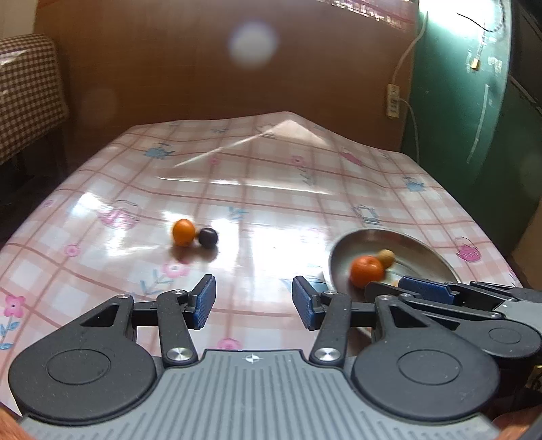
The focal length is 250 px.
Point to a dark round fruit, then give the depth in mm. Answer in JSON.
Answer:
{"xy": [207, 237], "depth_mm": 261}

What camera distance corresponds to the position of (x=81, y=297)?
0.161 metres

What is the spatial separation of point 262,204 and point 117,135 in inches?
31.87

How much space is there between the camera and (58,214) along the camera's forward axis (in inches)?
8.86

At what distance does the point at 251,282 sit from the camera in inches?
9.14

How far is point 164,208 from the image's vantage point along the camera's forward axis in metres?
0.303

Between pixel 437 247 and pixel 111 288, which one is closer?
pixel 111 288

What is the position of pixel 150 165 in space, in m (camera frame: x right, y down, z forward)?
(-0.174, -0.090, 0.376)

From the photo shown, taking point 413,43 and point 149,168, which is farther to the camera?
point 413,43

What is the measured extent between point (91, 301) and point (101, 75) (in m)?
0.931

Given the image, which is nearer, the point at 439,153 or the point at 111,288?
the point at 111,288

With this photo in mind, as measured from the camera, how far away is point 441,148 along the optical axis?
0.729m

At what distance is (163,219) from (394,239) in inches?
11.35

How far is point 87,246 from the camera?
8.18 inches

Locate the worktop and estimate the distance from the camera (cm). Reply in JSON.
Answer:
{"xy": [271, 189], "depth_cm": 37.9}

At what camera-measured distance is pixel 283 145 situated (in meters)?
0.451

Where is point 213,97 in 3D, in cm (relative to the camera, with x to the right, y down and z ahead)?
(-16.2, -45.0, 83.0)

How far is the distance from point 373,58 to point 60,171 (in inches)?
55.18

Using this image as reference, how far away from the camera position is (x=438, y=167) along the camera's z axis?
2.484 feet
